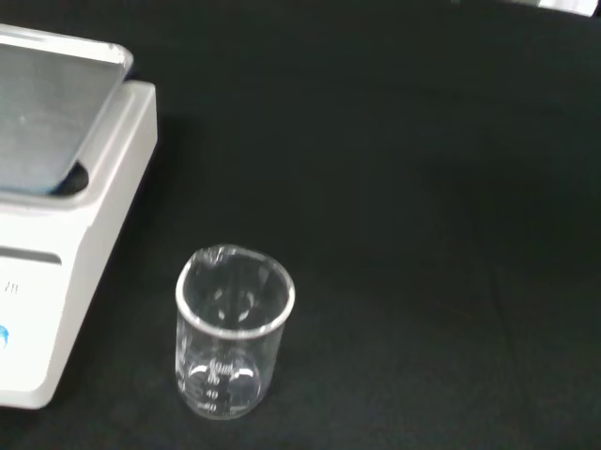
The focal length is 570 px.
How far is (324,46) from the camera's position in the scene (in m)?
0.629

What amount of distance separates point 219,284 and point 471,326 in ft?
0.570

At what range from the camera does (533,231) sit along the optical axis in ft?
1.482

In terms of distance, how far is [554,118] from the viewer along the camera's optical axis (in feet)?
1.950

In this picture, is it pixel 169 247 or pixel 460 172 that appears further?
pixel 460 172

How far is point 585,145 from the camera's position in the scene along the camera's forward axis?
0.564 meters

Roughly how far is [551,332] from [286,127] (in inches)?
10.42

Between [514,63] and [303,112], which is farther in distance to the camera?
[514,63]

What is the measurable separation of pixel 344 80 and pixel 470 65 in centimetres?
17.0

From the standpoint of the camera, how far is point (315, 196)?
43.7cm

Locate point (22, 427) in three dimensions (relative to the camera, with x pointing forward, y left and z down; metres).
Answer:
(0.273, 0.133, 0.096)

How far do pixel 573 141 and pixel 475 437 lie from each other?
36.6 centimetres

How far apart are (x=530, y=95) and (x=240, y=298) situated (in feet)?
1.534

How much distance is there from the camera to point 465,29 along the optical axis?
2.396 ft

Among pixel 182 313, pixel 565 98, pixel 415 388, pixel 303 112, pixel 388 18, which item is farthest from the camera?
pixel 388 18

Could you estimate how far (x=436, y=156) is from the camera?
507mm

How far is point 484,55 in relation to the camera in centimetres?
68.2

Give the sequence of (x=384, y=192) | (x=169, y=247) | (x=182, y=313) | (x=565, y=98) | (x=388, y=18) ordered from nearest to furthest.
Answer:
(x=182, y=313) → (x=169, y=247) → (x=384, y=192) → (x=565, y=98) → (x=388, y=18)

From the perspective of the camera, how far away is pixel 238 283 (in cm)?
28.8

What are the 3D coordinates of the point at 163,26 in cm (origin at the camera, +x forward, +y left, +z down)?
(59.8, 14.4, -20.7)

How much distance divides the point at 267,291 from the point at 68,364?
114 millimetres

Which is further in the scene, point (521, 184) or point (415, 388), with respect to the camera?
point (521, 184)

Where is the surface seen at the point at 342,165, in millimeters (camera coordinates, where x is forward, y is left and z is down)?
(473, -32, -50)
